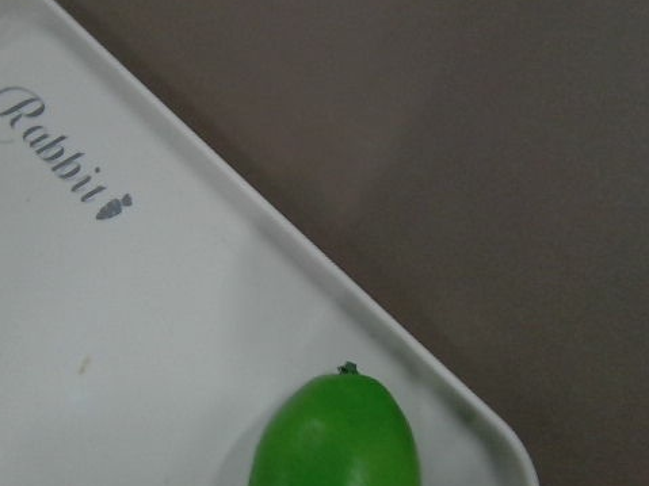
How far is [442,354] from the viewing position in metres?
0.213

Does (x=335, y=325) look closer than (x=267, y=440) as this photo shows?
No

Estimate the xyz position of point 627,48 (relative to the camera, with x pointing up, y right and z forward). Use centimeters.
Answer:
(6.5, 10.1, 21.3)

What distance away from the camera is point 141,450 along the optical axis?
0.756 ft

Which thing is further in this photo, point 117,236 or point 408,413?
point 117,236

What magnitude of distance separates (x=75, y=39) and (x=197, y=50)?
55mm

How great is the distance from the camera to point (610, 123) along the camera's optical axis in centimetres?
21.1

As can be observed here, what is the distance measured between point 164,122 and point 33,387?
0.390ft

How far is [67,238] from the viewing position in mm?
252

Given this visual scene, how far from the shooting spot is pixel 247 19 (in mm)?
246

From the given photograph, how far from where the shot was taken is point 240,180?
0.759 ft

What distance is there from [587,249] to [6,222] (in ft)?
0.747

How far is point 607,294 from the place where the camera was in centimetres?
20.5

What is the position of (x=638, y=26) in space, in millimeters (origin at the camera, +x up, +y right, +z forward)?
(72, 104, 213)

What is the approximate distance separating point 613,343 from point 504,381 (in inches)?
1.42

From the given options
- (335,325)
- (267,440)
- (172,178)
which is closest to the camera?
(267,440)

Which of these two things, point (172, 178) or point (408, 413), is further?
point (172, 178)

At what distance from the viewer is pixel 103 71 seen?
0.256 meters

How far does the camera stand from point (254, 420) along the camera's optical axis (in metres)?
0.222

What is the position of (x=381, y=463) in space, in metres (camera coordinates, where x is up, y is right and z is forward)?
(-0.066, 0.017, 0.184)

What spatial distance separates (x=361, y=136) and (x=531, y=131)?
2.33 inches

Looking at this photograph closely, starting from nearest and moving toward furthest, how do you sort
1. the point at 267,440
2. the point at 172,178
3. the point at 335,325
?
the point at 267,440 < the point at 335,325 < the point at 172,178
